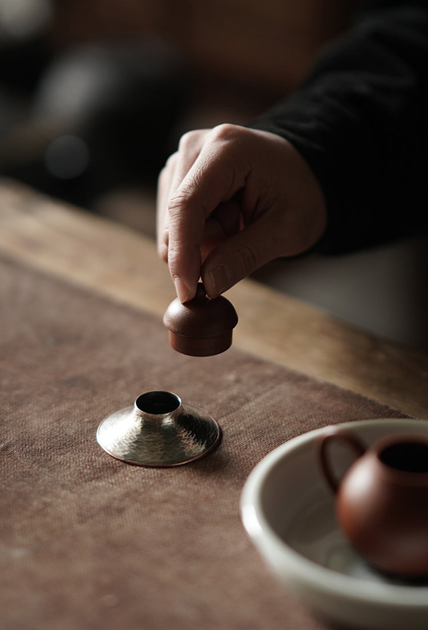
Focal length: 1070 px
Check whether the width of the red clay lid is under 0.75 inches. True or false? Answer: false
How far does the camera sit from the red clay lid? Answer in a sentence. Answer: The red clay lid appears at a camera distance of 24.5 inches.
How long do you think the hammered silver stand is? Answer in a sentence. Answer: The maximum extent of the hammered silver stand is roughly 2.9 inches.
